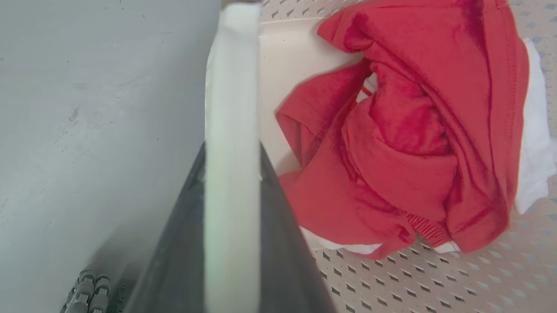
1. Where in the image do you see the crumpled red cloth garment, and how far from the camera (in centimetres)?
(413,117), 22.0 cm
2. depth from camera for the grey floor at (10,99)
[centimetres]
About 21.4 cm.
